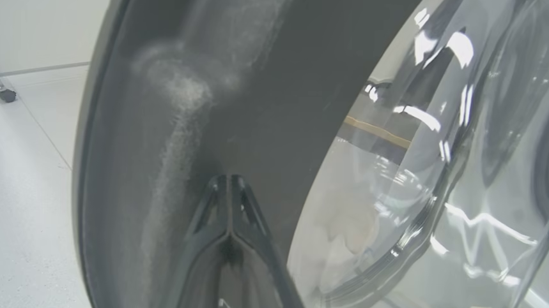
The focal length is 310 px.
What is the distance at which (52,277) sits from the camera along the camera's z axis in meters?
0.608

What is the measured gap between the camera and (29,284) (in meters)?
0.584

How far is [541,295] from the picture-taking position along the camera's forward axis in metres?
0.462

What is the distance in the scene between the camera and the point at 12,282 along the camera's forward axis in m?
0.578

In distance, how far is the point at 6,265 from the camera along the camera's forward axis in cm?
59.9
